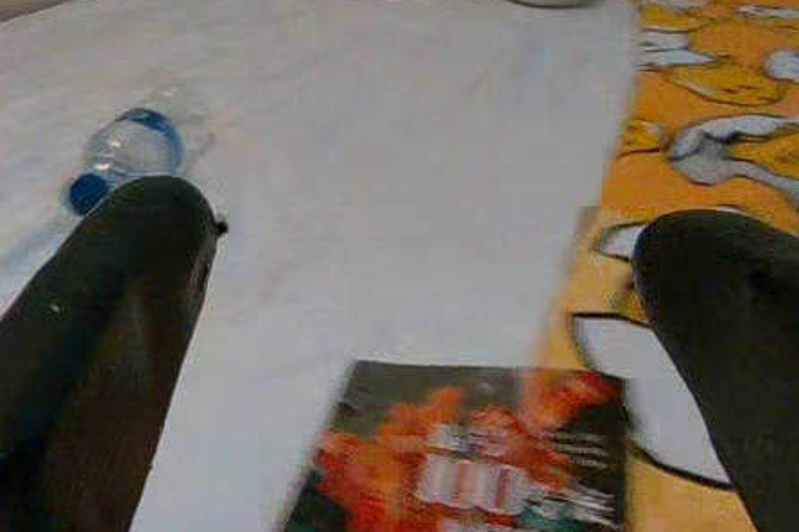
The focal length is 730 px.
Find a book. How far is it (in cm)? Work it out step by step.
Location: (463, 486)
Endpoints: (301, 484), (624, 484)
Span in pixels = 624 - 301 = 323 px
Physical span ≈ 13.7 cm
Depth = focal length * physical span / span in pixels = 730 * 13.7 / 323 = 31.0 cm
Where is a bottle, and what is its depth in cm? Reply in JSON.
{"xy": [160, 137], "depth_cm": 54.8}
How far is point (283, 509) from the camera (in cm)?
31.3
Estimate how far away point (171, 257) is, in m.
0.087
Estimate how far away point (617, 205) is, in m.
0.546
